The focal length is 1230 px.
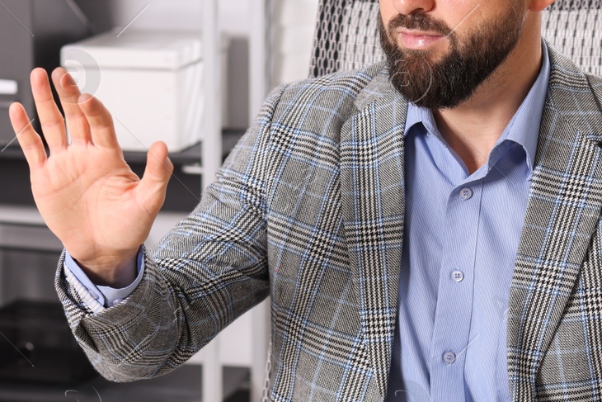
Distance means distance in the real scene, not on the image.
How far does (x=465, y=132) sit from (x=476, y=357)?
28cm

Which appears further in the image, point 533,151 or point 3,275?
point 3,275

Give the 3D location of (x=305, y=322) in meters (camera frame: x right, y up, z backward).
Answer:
(0.01, -0.14, -1.45)

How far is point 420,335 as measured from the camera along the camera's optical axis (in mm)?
1423

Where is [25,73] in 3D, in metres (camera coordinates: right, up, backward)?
(-0.53, 0.25, -2.37)

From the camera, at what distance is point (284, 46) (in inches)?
103

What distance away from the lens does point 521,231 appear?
1404 mm

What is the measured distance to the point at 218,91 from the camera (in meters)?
2.38

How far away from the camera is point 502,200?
4.78 feet

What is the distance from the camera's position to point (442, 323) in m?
1.41

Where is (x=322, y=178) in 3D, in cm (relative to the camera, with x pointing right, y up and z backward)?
(2, 3, -147)

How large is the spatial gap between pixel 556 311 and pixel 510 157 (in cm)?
21

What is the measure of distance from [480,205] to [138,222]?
0.47 m

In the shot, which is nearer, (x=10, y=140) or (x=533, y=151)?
(x=533, y=151)

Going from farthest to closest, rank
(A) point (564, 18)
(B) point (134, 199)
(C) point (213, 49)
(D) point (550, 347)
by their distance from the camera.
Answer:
(C) point (213, 49)
(A) point (564, 18)
(D) point (550, 347)
(B) point (134, 199)

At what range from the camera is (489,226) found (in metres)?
1.45

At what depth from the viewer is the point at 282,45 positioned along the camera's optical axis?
262 cm

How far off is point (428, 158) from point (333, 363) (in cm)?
27

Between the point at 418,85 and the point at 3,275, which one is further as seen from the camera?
the point at 3,275

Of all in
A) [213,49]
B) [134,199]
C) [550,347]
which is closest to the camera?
[134,199]

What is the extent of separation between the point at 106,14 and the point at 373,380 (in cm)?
152

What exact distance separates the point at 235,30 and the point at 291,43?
126 millimetres

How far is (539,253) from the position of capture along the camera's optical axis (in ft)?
4.55
